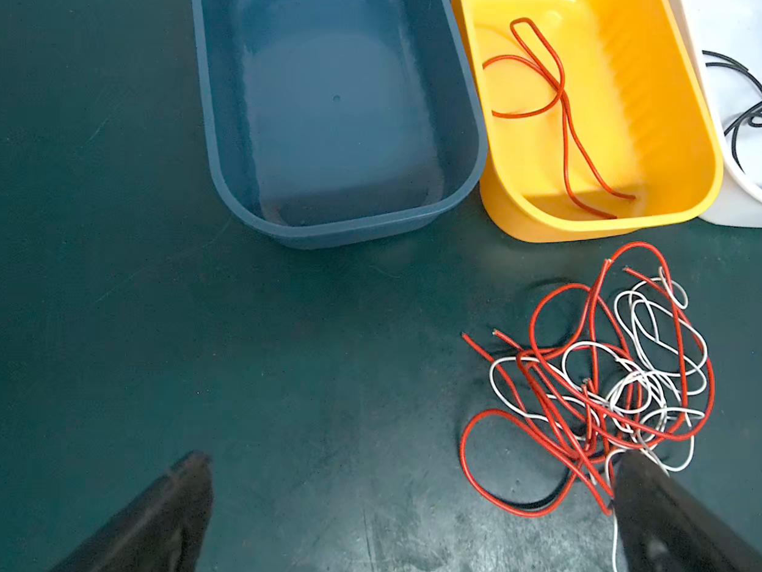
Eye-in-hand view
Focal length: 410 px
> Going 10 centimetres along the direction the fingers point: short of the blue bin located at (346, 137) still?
Yes
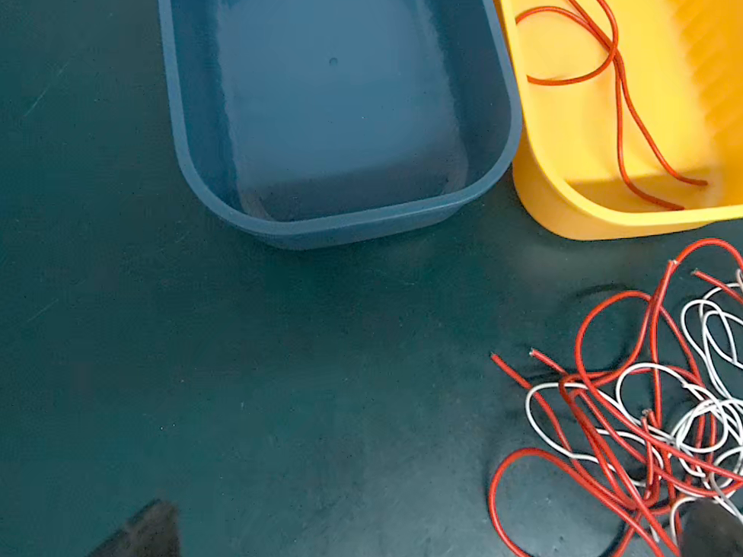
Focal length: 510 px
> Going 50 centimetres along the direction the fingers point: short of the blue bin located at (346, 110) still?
No
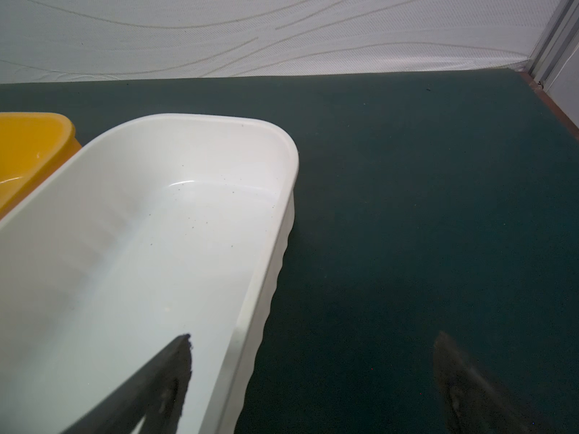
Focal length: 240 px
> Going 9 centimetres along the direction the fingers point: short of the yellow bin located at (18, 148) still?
Yes
